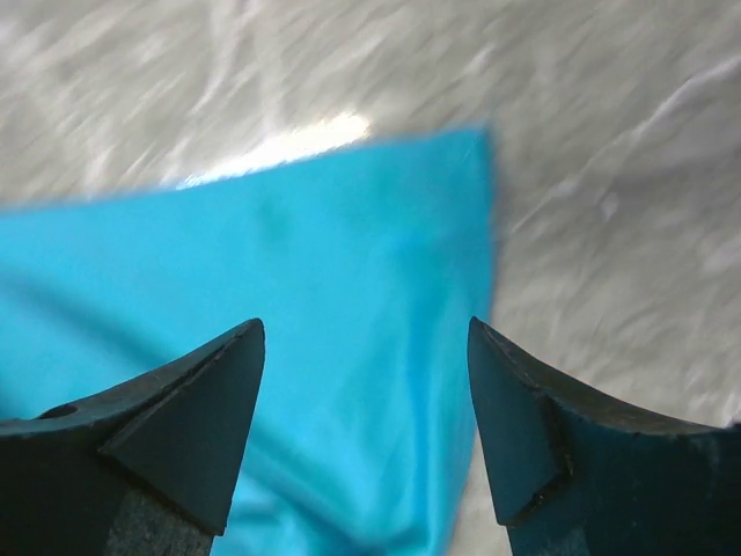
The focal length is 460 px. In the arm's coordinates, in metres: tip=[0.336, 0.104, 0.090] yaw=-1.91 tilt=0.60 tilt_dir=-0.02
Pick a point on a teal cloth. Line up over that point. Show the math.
Teal cloth: pixel (359, 249)
Spot straight below the gripper: (405, 265)
Offset right in the picture: about -0.023 m
Offset up in the picture: about 0.007 m
Picture right, in the arm's axes = (cos(yaw), sin(yaw)) = (cos(-1.91), sin(-1.91)) = (-0.333, -0.943)
Picture up, in the arm's axes = (-sin(yaw), cos(yaw)) = (0.943, -0.333)
Move = offset right * picture right + offset up * picture up = -0.023 * (-0.333, -0.943) + 0.007 * (0.943, -0.333) = (0.014, 0.019) m
Target = tip + move = (0.336, 0.104) + (0.014, 0.019) = (0.350, 0.123) m
Length of the move = sqrt(0.014^2 + 0.019^2) = 0.024 m
Lined up before the move (within 0.02 m)? 0.024 >= 0.02, so no
